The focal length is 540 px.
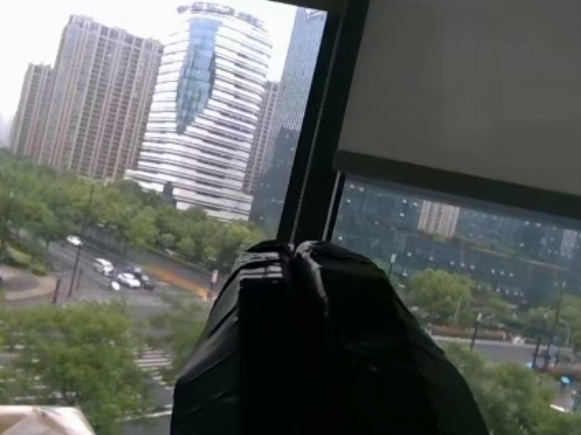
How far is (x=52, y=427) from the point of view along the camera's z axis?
15.41 inches

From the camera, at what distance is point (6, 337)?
0.833 metres

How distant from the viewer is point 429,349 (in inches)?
2.70

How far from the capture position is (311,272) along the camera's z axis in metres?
0.077

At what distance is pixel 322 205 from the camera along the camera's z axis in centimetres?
59.6

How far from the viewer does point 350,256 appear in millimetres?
87

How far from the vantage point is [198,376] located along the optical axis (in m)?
0.063
